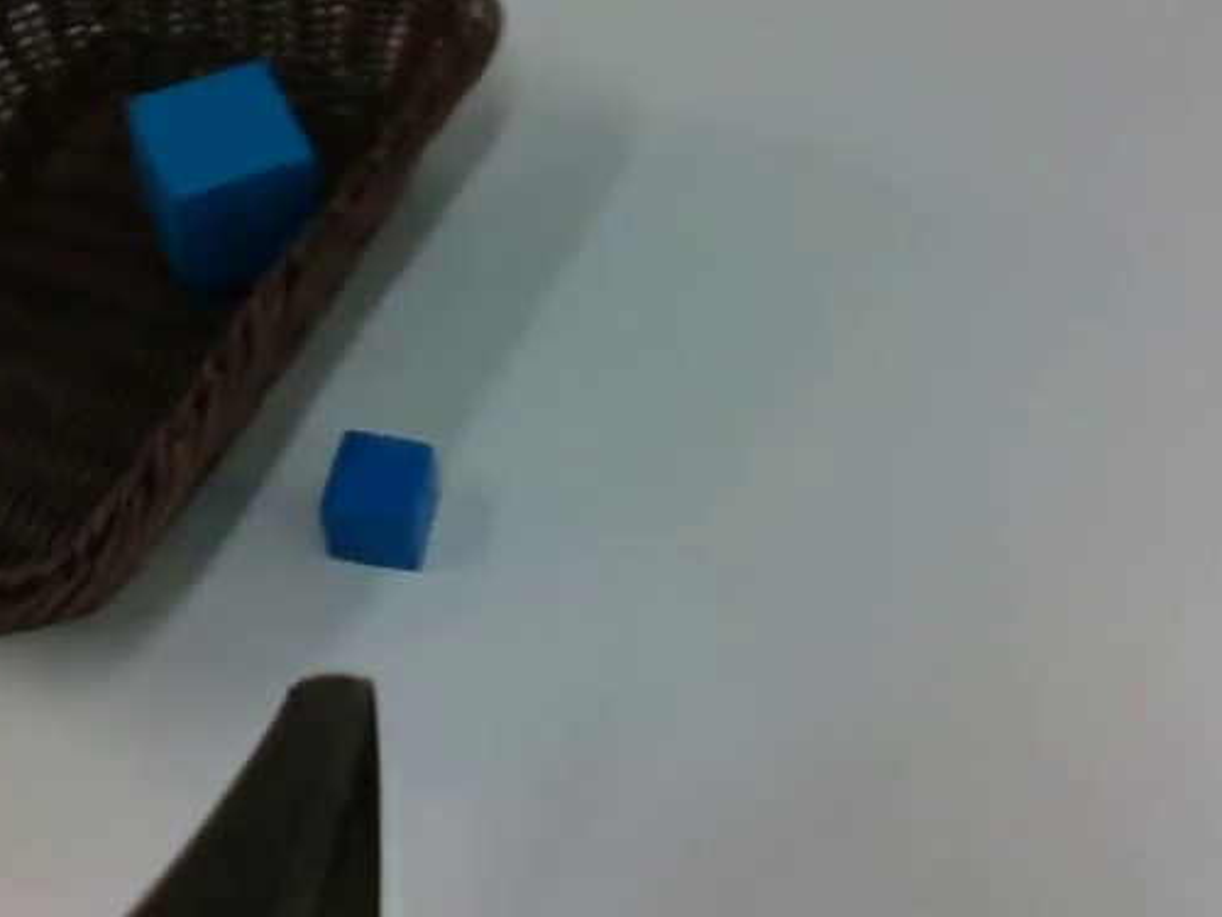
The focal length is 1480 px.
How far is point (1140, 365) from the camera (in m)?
0.496
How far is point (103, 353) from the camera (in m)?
0.506
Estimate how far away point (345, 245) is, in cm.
47.2
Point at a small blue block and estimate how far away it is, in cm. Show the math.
Location: (380, 495)
Opposite edges: (367, 564), (392, 439)
Size in pixels = √((392 − 367)² + (564 − 439)²) = 127 px
Physical size ≈ 3.9 cm
Depth = focal length × physical size / size in pixels = 1480 × 3.9 / 127 = 45.4 cm
